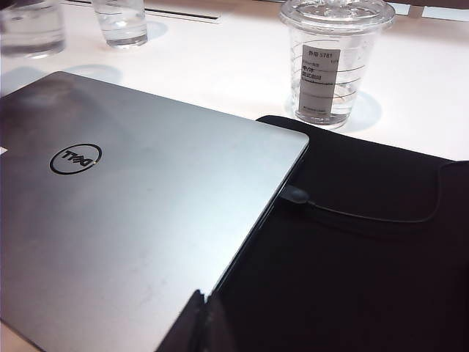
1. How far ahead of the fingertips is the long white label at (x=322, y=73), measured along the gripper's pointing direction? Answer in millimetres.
Roughly 232 mm ahead of the tips.
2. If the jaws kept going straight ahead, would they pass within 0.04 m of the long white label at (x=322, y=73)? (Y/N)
N.
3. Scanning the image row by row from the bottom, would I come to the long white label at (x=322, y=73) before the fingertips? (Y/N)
N.
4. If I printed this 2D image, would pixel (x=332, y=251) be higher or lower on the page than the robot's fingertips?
Pixel (x=332, y=251) is higher in the 2D image.
